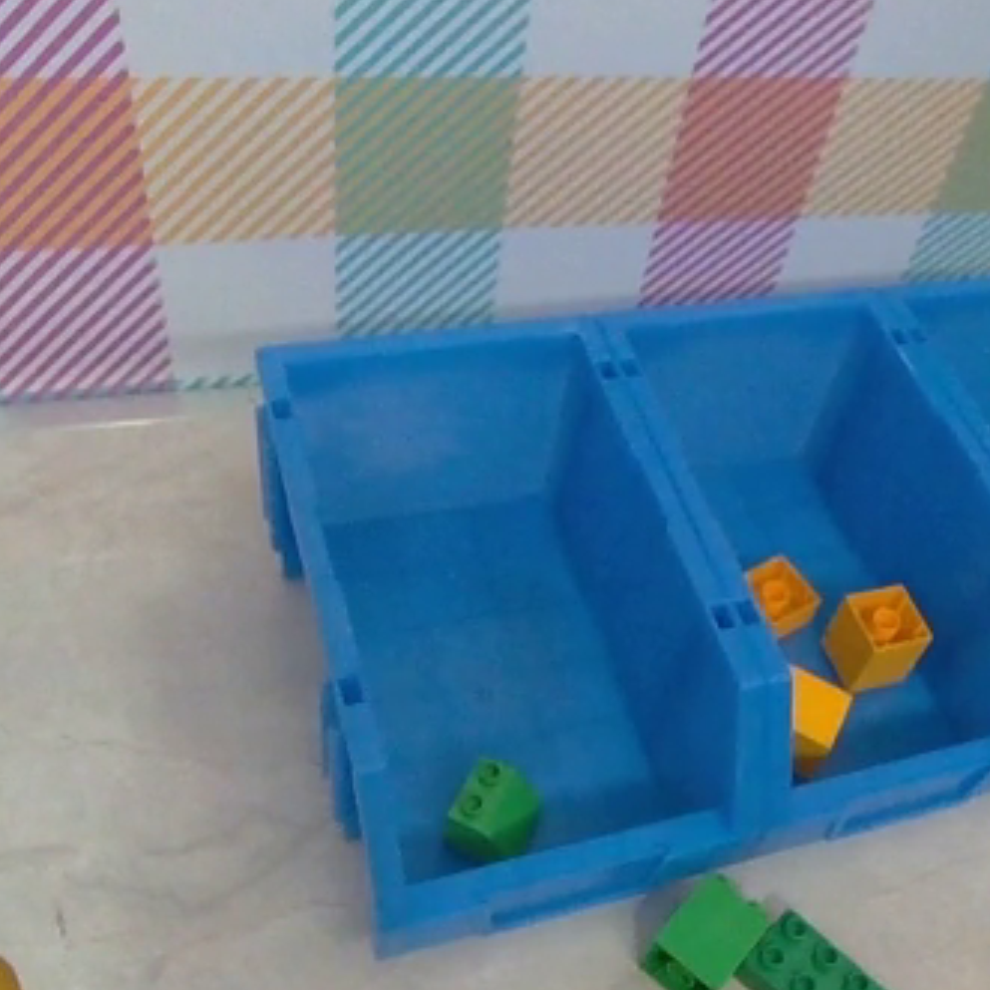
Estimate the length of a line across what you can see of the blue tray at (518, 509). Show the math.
True span ≈ 24.5 cm
Edges: (753, 306), (873, 825)
Span in pixels = √((873 - 753)² + (825 - 306)²) = 533 px
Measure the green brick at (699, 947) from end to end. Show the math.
True span ≈ 4.7 cm
Edges: (667, 988), (741, 898)
Span in pixels = √((741 - 667)² + (988 - 898)²) = 117 px
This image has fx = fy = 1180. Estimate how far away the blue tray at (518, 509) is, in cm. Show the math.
Distance from the camera = focal length · true span / span in pixels = 1180 · 24.5 / 533 = 54.2 cm
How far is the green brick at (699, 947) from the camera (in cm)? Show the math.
Distance from the camera = focal length · true span / span in pixels = 1180 · 4.7 / 117 = 47.4 cm
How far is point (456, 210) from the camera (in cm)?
60.4
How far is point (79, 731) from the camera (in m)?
0.494
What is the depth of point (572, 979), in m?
0.468
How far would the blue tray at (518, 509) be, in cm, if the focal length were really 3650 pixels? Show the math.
Distance from the camera = focal length · true span / span in pixels = 3650 · 24.5 / 533 = 167.8 cm
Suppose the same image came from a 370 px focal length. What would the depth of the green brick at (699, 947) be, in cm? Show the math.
Distance from the camera = focal length · true span / span in pixels = 370 · 4.7 / 117 = 14.9 cm
